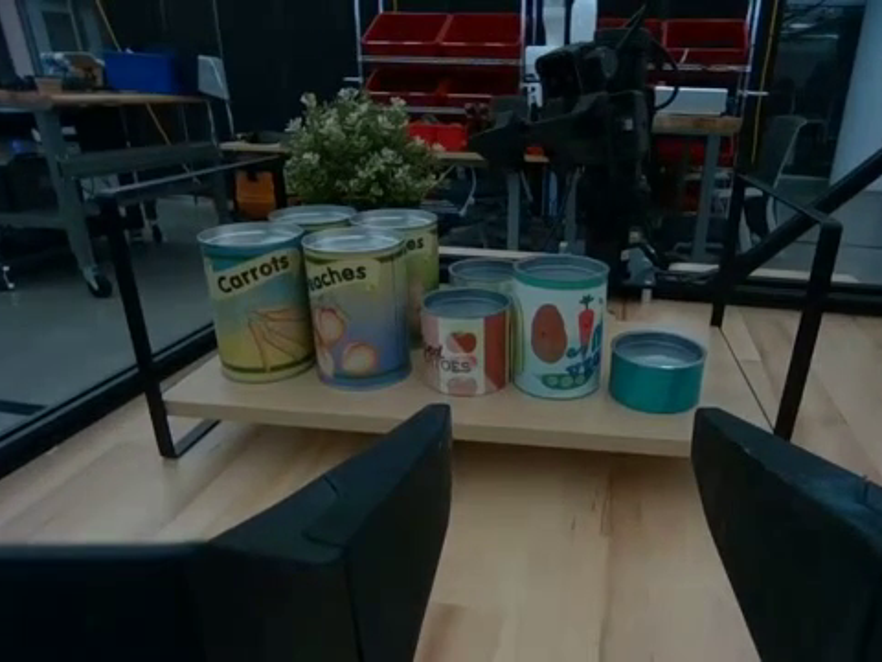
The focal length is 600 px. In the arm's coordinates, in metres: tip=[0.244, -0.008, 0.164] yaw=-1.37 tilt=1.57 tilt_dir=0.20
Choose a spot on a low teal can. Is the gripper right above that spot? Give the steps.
Low teal can: pixel (660, 359)
Going straight down, the gripper lands: below the image
Error right in the image: about 0.082 m
Error up in the image: about 0.273 m
Image right, in the arm's axes = (cos(yaw), sin(yaw)) = (cos(-1.37), sin(-1.37)) = (0.199, -0.980)
Image up, in the arm's axes = (-sin(yaw), cos(yaw)) = (0.980, 0.199)
Move = error right * image right + error up * image up = 0.082 * (0.199, -0.980) + 0.273 * (0.980, 0.199) = (0.284, -0.026) m
Target = tip + move = (0.244, -0.008) + (0.284, -0.026) = (0.528, -0.034) m
Length of the move = sqrt(0.284^2 + (-0.026)^2) = 0.285 m
Lined up (within 0.02 m)? 0.285 >= 0.02, so no
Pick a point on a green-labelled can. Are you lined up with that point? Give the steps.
Green-labelled can: pixel (410, 223)
Going straight down, the gripper lands: below the image
Error right in the image: about -0.100 m
Error up in the image: about 0.357 m
Image right, in the arm's axes = (cos(yaw), sin(yaw)) = (cos(-1.37), sin(-1.37)) = (0.199, -0.980)
Image up, in the arm's axes = (-sin(yaw), cos(yaw)) = (0.980, 0.199)
Move = error right * image right + error up * image up = -0.100 * (0.199, -0.980) + 0.357 * (0.980, 0.199) = (0.330, 0.169) m
Target = tip + move = (0.244, -0.008) + (0.330, 0.169) = (0.574, 0.161) m
Length of the move = sqrt(0.330^2 + 0.169^2) = 0.371 m
Lined up (within 0.02 m)? 0.371 >= 0.02, so no
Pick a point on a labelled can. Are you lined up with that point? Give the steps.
Labelled can: pixel (252, 254)
Going straight down, the gripper lands: below the image
Error right in the image: about -0.186 m
Error up in the image: about 0.278 m
Image right, in the arm's axes = (cos(yaw), sin(yaw)) = (cos(-1.37), sin(-1.37)) = (0.199, -0.980)
Image up, in the arm's axes = (-sin(yaw), cos(yaw)) = (0.980, 0.199)
Move = error right * image right + error up * image up = -0.186 * (0.199, -0.980) + 0.278 * (0.980, 0.199) = (0.235, 0.238) m
Target = tip + move = (0.244, -0.008) + (0.235, 0.238) = (0.479, 0.230) m
Length of the move = sqrt(0.235^2 + 0.238^2) = 0.334 m
Lined up (within 0.02 m)? 0.334 >= 0.02, so no
